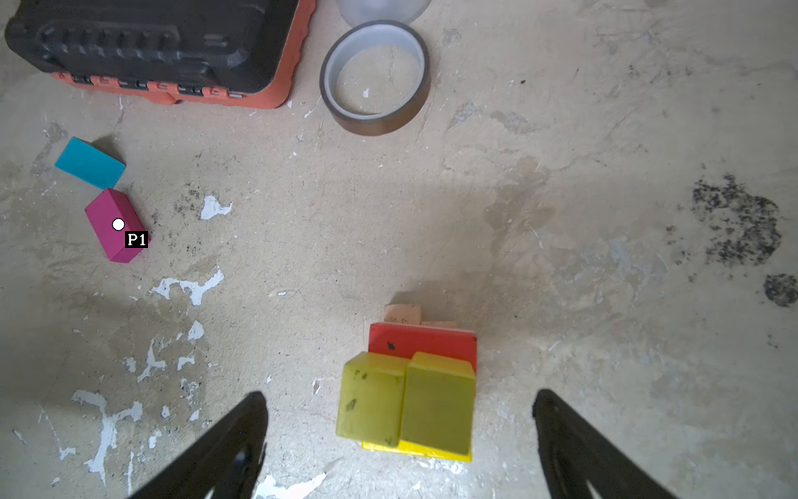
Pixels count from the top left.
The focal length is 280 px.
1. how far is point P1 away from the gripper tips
29.0 cm
